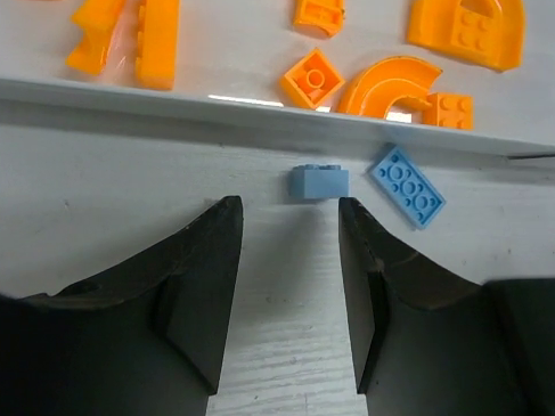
Q: Is the light blue brick at [319, 181] more than 2 cm off-axis relative to the gripper? Write 1 for yes and 0 for no.
A: 0
Q: Given that the light blue brick at [319, 181] won't move, must the tray at [174, 102] go left or right to reach it?
A: right
Q: To place the tray at [174, 102] at the light blue brick at [319, 181], would a person move it down or up in the picture?
A: down
